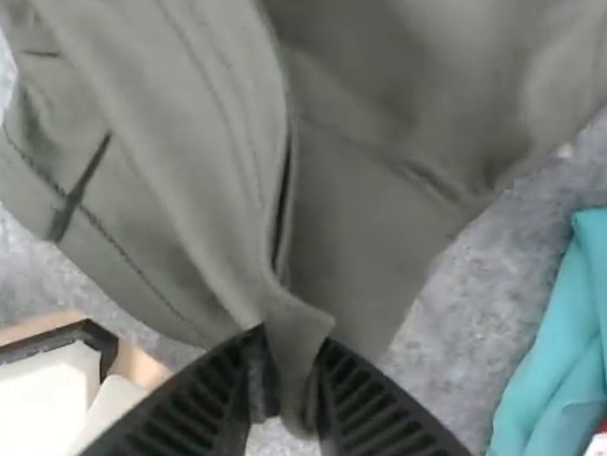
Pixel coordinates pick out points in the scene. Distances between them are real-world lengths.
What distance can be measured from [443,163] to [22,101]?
123 millimetres

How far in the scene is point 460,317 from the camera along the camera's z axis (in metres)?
0.21

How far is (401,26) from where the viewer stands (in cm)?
16.6

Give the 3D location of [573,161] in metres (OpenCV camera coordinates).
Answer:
(0.084, -0.021, 0.190)

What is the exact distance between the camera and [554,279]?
207mm

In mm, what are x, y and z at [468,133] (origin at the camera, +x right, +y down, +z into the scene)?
(47, -27, 176)

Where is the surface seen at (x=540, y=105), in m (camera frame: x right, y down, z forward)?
(0.066, -0.034, 0.170)

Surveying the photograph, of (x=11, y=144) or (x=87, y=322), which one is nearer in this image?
(x=11, y=144)

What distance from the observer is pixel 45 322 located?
22.4 cm

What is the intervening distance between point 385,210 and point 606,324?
7.8cm

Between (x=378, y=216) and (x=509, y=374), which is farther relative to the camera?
(x=509, y=374)

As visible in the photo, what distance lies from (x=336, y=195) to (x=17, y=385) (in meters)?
0.13

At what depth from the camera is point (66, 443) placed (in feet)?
0.73

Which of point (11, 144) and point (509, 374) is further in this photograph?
point (509, 374)

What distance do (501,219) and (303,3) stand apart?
9.2 cm

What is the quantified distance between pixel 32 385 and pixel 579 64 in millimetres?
200

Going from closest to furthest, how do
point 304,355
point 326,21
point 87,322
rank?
1. point 304,355
2. point 326,21
3. point 87,322

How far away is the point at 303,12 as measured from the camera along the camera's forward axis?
0.17 m

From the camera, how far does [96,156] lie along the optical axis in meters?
0.18

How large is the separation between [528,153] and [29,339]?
0.600 feet

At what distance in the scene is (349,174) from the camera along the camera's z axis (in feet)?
0.58

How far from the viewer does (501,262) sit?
0.20 meters

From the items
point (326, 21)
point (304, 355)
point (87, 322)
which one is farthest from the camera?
point (87, 322)
